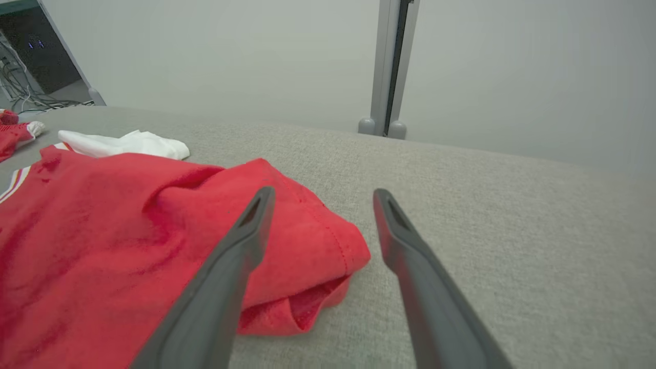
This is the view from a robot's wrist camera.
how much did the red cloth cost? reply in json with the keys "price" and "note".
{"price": null, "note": "can't tell the price from a photo"}
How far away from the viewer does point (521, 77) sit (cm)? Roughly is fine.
about 43 centimetres
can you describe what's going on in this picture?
two grey gripper fingers reach out over a flat grey surface with a crumpled red cloth on the left. a white piece of cloth and another bit of red and white fabric lie further back. behind the surface there are pale panels with a metal post between them, and some cables in the top left corner.
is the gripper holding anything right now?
no, its fingers are open and don't seem to be gripping anything.
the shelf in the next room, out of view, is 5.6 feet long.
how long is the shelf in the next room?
5.6 feet
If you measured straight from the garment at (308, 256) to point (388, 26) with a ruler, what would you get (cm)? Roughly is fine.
about 47 centimetres
